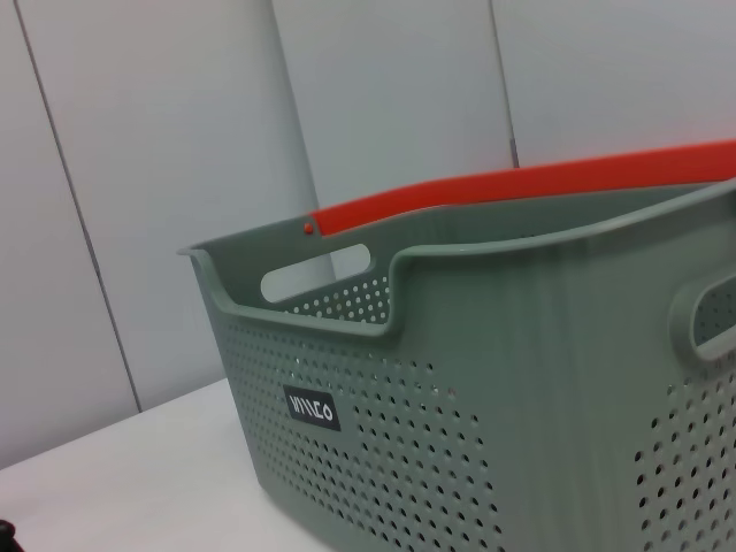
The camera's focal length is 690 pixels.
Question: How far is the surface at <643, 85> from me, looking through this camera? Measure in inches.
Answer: 17.5 in

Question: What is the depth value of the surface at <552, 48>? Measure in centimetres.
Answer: 49.3 cm

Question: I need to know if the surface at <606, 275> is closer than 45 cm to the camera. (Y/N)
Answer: Y

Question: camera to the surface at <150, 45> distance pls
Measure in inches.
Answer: 31.5 in

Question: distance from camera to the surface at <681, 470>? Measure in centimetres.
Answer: 28.8 cm

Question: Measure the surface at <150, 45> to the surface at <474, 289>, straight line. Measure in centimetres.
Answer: 67.4 cm

